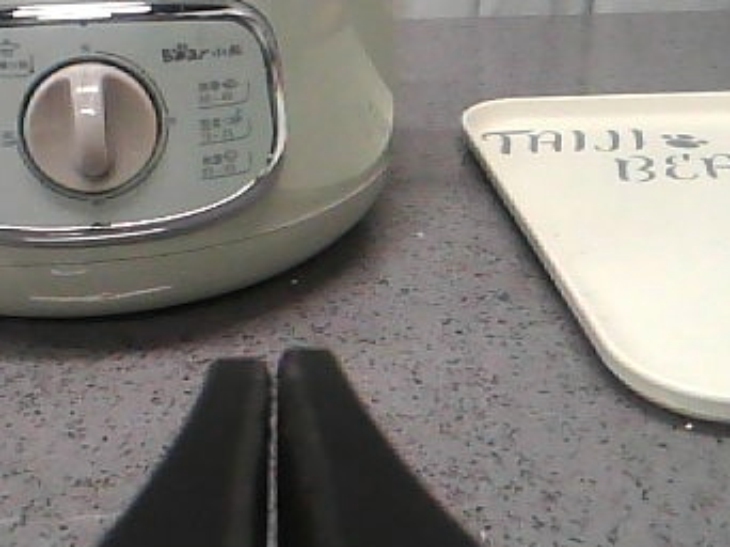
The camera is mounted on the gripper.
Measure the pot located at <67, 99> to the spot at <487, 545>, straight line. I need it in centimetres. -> 16.8
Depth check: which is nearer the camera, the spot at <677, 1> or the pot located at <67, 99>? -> pot located at <67, 99>
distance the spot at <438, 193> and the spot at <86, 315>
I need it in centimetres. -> 19.0
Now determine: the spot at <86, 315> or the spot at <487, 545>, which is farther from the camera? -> spot at <86, 315>
